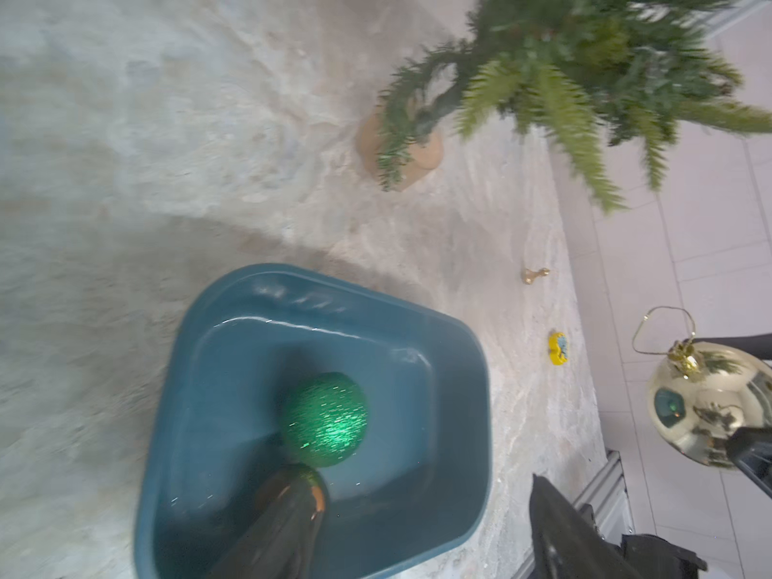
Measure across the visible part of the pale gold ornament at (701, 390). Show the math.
Physical span ≈ 5.9 cm
Edges: (668, 442), (730, 347)
Span in pixels = sqrt((730 - 668)^2 + (442 - 347)^2) = 113 px
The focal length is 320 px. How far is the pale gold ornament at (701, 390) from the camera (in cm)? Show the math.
Depth = focal length * physical span / span in pixels = 320 * 5.9 / 113 = 16.7 cm
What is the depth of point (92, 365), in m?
0.17
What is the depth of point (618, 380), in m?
0.70
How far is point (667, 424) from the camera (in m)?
0.18
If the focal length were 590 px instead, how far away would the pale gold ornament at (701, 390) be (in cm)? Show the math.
Depth = focal length * physical span / span in pixels = 590 * 5.9 / 113 = 30.8 cm
